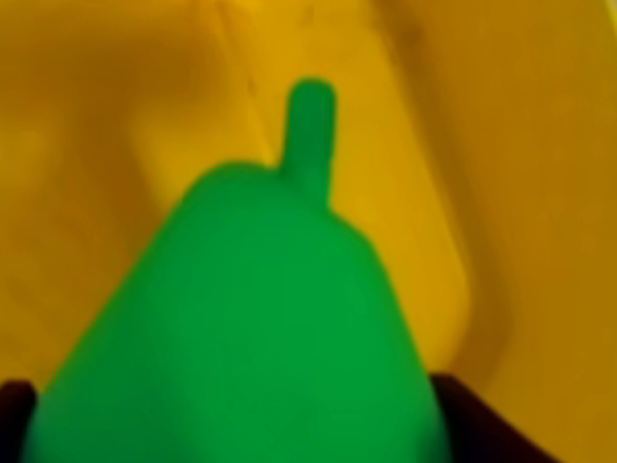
Which of the spot at pixel (298, 3) and the spot at pixel (5, 365) is at the greater distance from the camera? the spot at pixel (298, 3)
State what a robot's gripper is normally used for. It is normally used for grasping, holding and moving objects.
How far into the scene is the spot at pixel (140, 183), counting from the camera? Roughly is fine. 10 in
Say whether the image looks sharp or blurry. The image looks blurry.
What distance separates the spot at pixel (72, 164) from the camera? Roughly is fine. 10 in
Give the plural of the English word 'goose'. The plural of 'goose' is 'geese'.
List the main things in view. a green object with a narrow stub, a yellow container-like surface, dark gripper parts
Depth of the point located at (554, 238) from the viewer? Roughly is fine. 9 in
